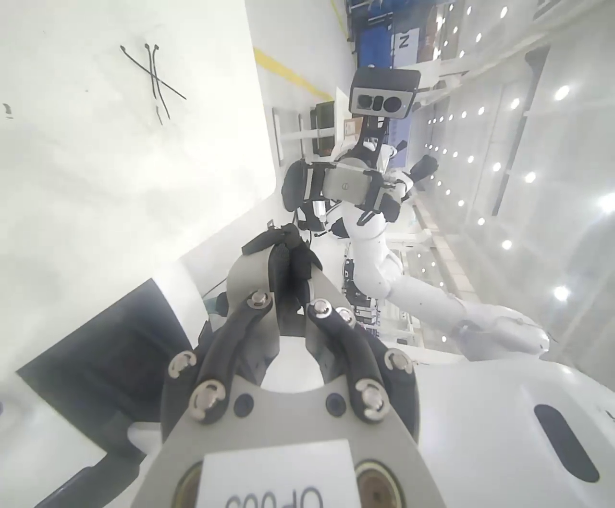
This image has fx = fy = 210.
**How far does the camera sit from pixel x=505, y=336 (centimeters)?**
Its depth is about 41.3cm.

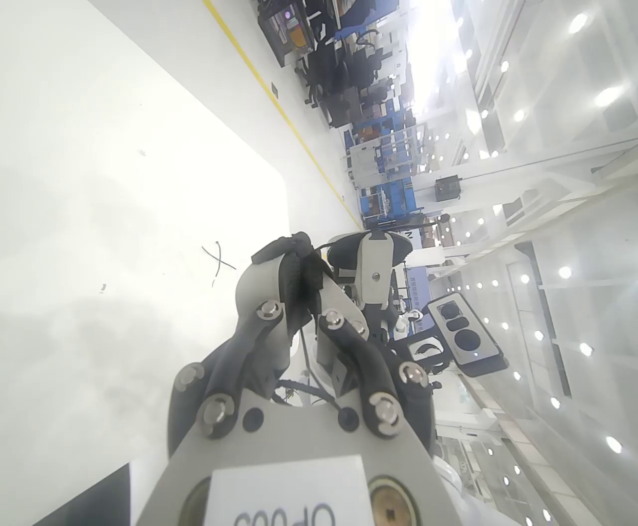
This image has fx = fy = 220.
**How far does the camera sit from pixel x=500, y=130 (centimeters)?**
Its depth is about 488.1cm.

